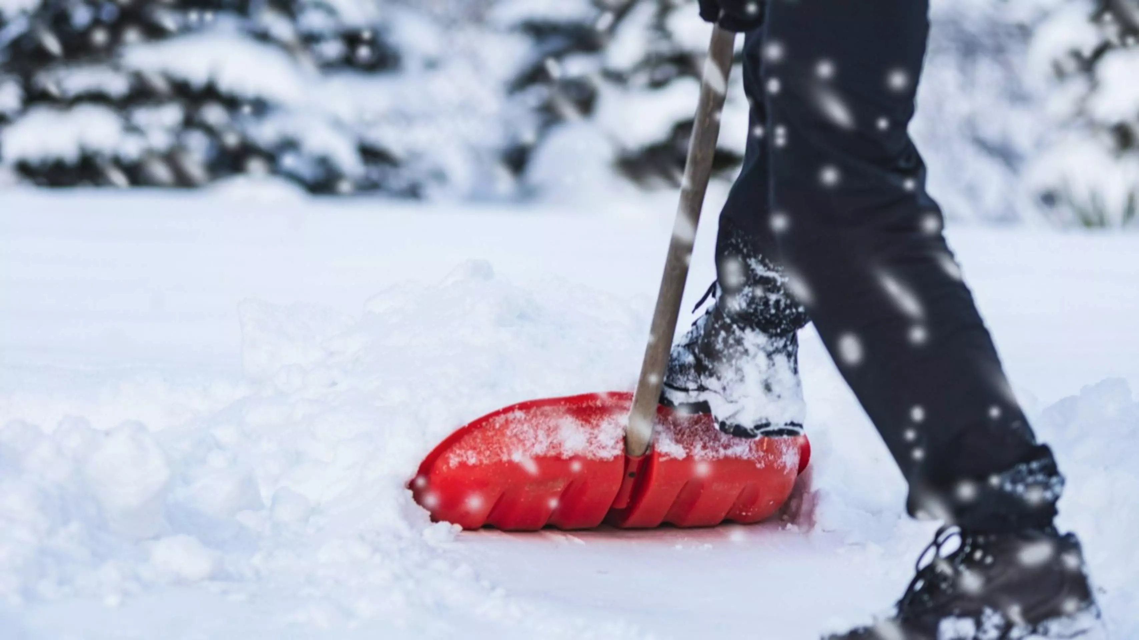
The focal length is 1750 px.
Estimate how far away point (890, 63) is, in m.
1.815
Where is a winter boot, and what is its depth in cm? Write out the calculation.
Position in the image: (995, 591)
Endpoints: (828, 639), (1086, 580)
Apparent size = √((1086 − 828)² + (639 − 580)²) = 265 px
Real size ≈ 27.2 cm
Depth = focal length × real size ÷ apparent size = 1750 × 27.2 ÷ 265 = 179.6 cm
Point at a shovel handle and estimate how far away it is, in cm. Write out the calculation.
Position in the image: (680, 240)
Endpoints: (636, 456), (724, 32)
Apparent size = √((724 − 636)² + (456 − 32)²) = 433 px
Real size ≈ 55.4 cm
Depth = focal length × real size ÷ apparent size = 1750 × 55.4 ÷ 433 = 223.9 cm
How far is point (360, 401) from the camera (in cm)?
246.5
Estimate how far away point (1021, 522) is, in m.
1.793
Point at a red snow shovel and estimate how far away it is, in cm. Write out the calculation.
Position in the image: (619, 427)
Endpoints: (533, 530), (731, 34)
Apparent size = √((731 − 533)² + (530 − 34)²) = 534 px
Real size ≈ 72.0 cm
Depth = focal length × real size ÷ apparent size = 1750 × 72.0 ÷ 534 = 236.0 cm
